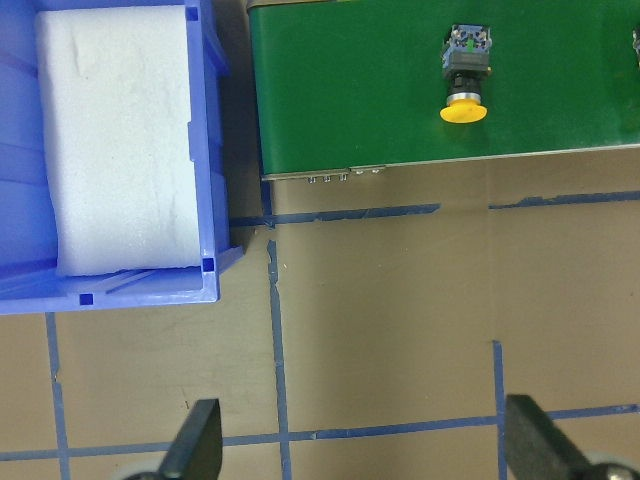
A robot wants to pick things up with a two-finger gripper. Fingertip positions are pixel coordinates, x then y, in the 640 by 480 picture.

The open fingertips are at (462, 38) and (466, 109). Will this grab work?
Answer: No

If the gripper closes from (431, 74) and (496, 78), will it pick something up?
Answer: Yes

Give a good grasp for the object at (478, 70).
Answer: [[430, 72], [497, 75]]

